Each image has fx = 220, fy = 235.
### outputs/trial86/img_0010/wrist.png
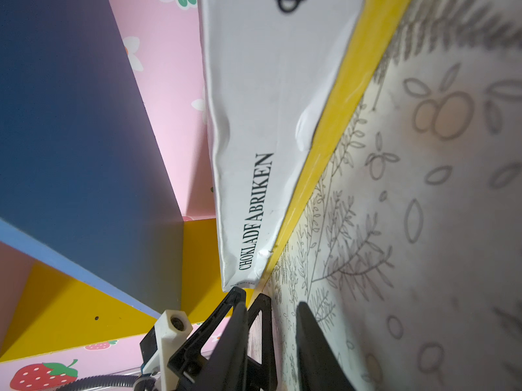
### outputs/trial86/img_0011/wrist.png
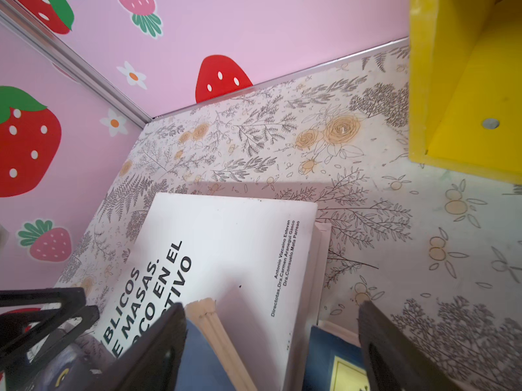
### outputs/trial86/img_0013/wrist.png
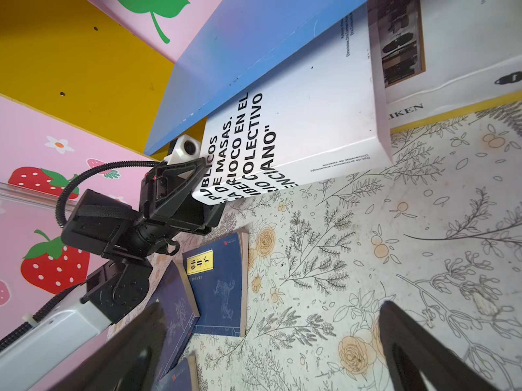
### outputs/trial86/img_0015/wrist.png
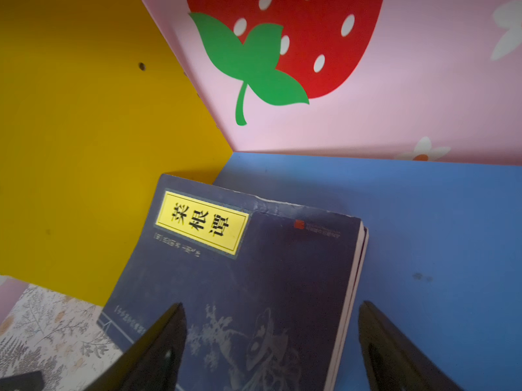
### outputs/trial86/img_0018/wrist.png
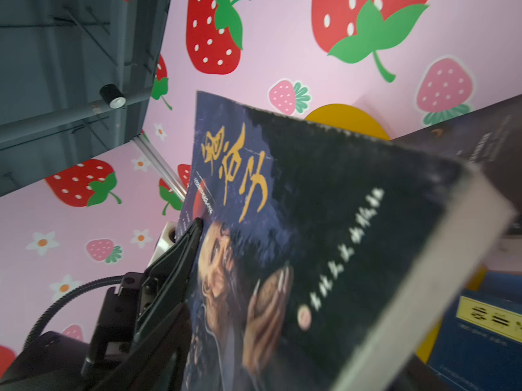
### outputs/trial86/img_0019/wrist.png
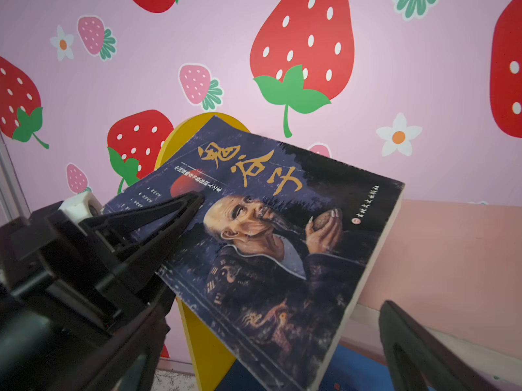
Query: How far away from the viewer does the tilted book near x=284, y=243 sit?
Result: around 14.2 centimeters
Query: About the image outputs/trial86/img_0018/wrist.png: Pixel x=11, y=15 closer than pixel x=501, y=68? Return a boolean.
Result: false
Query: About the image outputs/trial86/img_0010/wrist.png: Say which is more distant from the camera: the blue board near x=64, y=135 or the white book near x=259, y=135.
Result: the blue board
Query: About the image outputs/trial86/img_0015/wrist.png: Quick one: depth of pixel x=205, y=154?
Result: around 25.9 centimeters
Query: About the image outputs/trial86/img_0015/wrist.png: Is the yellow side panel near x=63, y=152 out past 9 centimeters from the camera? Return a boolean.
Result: true
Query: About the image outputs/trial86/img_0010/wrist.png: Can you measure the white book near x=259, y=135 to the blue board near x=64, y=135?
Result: around 14.8 centimeters
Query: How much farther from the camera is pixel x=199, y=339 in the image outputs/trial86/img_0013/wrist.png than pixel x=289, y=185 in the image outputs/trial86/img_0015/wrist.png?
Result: 14.3 centimeters
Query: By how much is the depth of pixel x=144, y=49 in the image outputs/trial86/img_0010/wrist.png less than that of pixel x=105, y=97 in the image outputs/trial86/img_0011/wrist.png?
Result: 18.6 centimeters
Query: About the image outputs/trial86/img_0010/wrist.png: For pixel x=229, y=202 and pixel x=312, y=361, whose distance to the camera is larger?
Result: pixel x=229, y=202
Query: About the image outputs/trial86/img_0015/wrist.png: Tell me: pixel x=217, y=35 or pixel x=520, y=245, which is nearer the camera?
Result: pixel x=520, y=245
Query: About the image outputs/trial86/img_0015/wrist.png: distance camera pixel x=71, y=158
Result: around 16.5 centimeters
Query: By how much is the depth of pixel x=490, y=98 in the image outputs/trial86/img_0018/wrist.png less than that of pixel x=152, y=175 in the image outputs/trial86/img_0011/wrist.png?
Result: 14.7 centimeters
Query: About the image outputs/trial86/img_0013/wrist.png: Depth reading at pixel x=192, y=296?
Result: around 39.0 centimeters
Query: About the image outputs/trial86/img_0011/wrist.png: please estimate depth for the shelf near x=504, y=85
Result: around 16.6 centimeters
